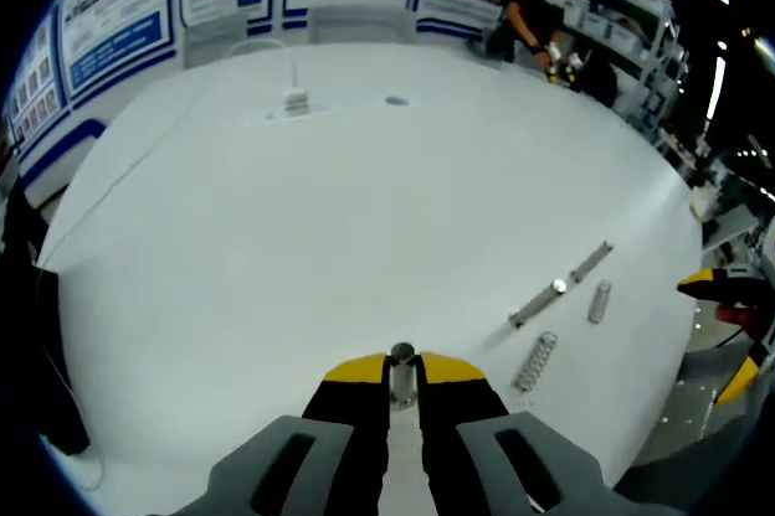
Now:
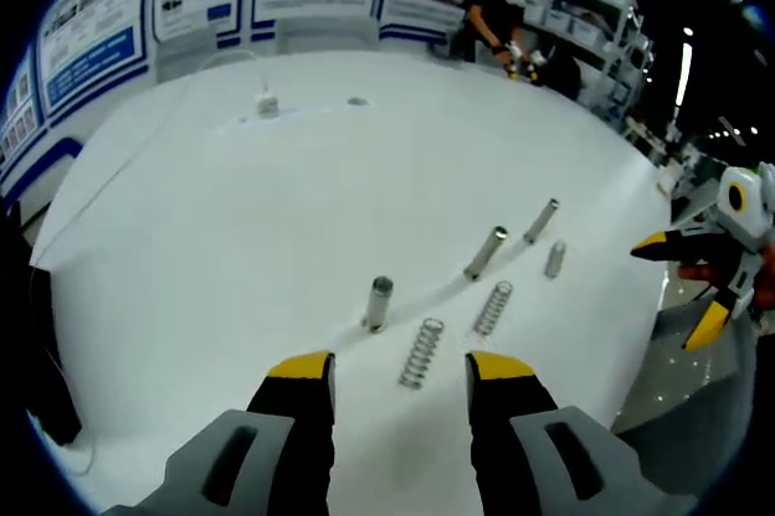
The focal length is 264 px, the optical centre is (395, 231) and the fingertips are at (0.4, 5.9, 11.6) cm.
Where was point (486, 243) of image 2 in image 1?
[539, 295]
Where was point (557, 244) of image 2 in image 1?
[601, 284]
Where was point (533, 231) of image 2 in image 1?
[581, 270]
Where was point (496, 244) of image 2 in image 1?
[551, 298]
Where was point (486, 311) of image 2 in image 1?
[528, 365]
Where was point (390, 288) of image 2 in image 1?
[413, 357]
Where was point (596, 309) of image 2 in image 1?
[632, 356]
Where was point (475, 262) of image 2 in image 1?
[523, 311]
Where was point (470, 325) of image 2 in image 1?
[510, 380]
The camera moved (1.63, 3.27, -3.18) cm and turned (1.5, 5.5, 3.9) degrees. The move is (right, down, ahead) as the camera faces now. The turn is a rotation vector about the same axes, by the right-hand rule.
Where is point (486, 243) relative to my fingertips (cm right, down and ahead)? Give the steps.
Match in image 1: (539, 295)
Lens distortion: too large to triangulate
Estimated depth: about 19.8 cm
Right of the camera: about 7.1 cm
Down from the camera: about 1.0 cm
Offset = (right, down, depth) - fingertips = (7.1, 1.0, 19.8) - (0.4, 5.9, 11.6) = (6.7, -4.9, 8.2) cm
Between the fingers? no
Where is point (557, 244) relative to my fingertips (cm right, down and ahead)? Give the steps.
Match in image 1: (601, 284)
Lens distortion: too large to triangulate
Estimated depth: about 26.6 cm
Right of the camera: about 18.9 cm
Down from the camera: about 1.6 cm
Offset = (right, down, depth) - fingertips = (18.9, 1.6, 26.6) - (0.4, 5.9, 11.6) = (18.5, -4.3, 15.0) cm
Between the fingers? no
